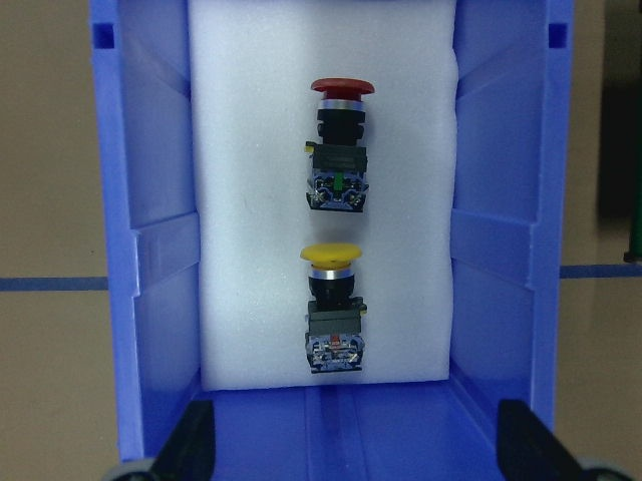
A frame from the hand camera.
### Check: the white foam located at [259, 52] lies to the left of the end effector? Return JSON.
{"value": true}

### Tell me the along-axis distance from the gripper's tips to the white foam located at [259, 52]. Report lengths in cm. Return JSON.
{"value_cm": 15.2}

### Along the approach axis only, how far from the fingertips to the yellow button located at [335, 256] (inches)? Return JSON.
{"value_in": 5.0}

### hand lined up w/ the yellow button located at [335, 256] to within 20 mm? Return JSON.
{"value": false}

